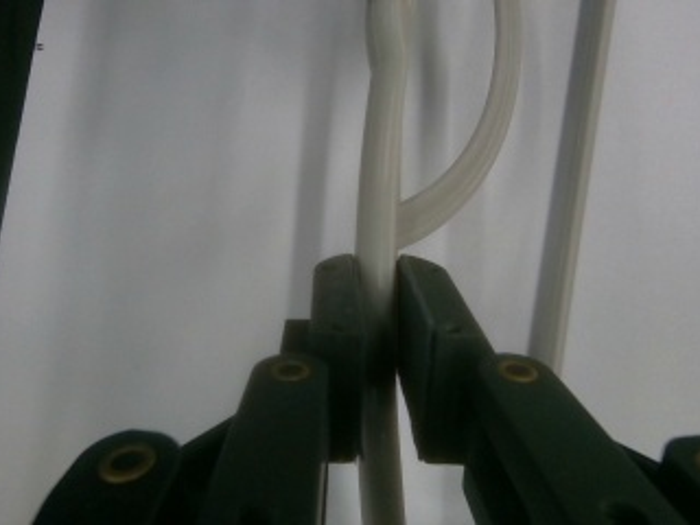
Depth reading at the surface at (320, 375)? No need to be exact. 7 centimeters.
Which one is more distant from the lens: the surface at (438, 300) or the surface at (184, 123)? The surface at (184, 123).
Give the 3D distance separating the surface at (320, 42) and the surface at (613, 267). No need to be exact. 14 centimeters.
Distance, the surface at (145, 329) to the surface at (438, 300)? No need to be exact. 12 centimeters.
Estimate the camera's range to the surface at (145, 329). No need to be exact. 16 centimeters.
